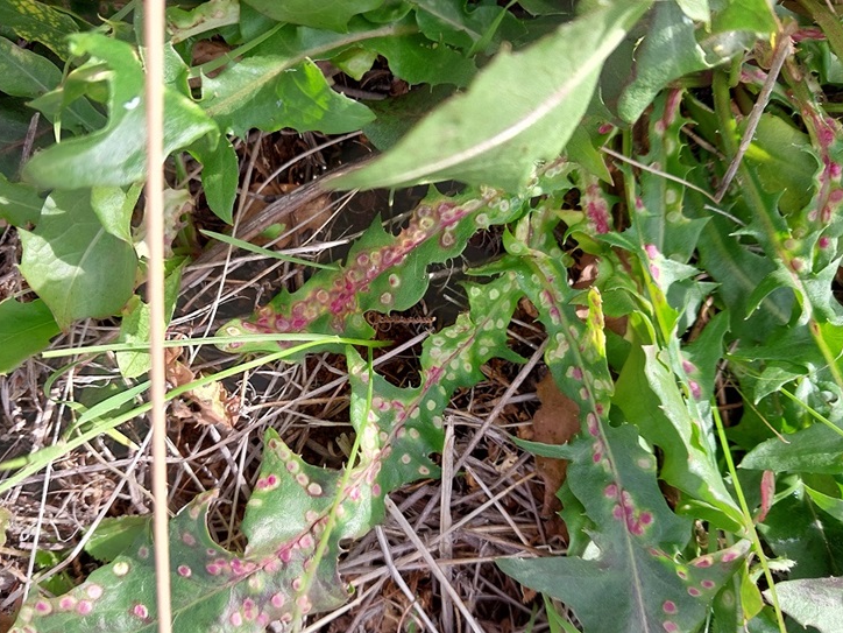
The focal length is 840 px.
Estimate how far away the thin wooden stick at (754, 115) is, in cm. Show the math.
Opposite edges: (789, 30), (720, 201)
Real size ≈ 5.8 cm
Size in the image = sqrt((789 - 720)^2 + (201 - 30)^2) = 184 px
Distance from the camera = focal length * real size / size in the image = 840 * 5.8 / 184 = 26.5 cm
